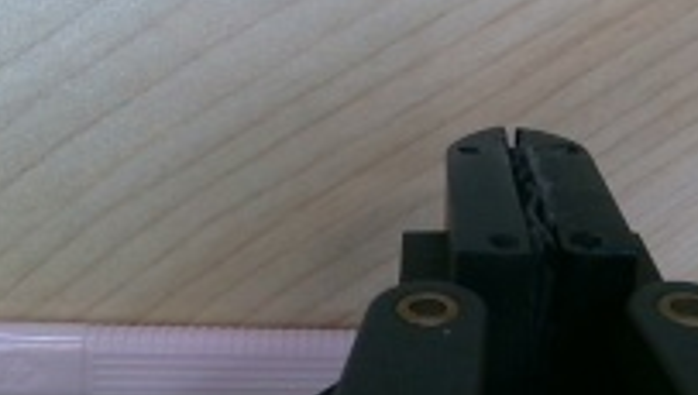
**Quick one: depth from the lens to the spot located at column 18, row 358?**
Approx. 12.6 cm

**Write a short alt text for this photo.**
A closed black gripper over a pale wood-grain surface, with a ribbed pink strip along the bottom edge.

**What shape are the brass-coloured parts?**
They are round rings with a hole in the middle.

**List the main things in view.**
Black gripper, wood-grain surface, pink ribbed plastic item

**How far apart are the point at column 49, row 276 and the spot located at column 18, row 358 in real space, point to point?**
Approx. 1.4 cm

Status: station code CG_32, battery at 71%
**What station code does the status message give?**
CG_32

